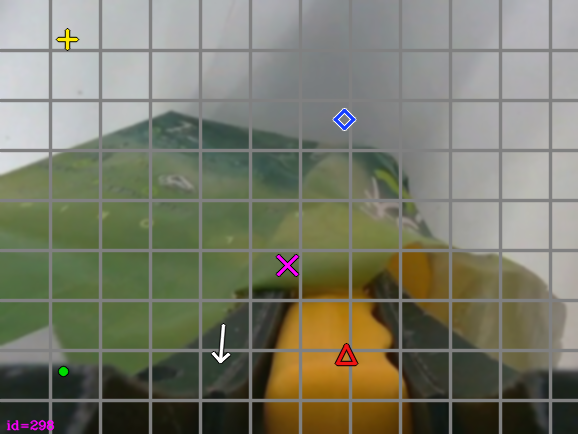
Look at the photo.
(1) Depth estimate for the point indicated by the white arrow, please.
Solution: 84 millimetres
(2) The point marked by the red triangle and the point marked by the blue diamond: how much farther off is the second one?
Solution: 269 millimetres
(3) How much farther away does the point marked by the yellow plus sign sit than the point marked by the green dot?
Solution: 377 millimetres
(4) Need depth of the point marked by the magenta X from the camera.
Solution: 125 millimetres
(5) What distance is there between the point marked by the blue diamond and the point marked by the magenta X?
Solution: 243 millimetres
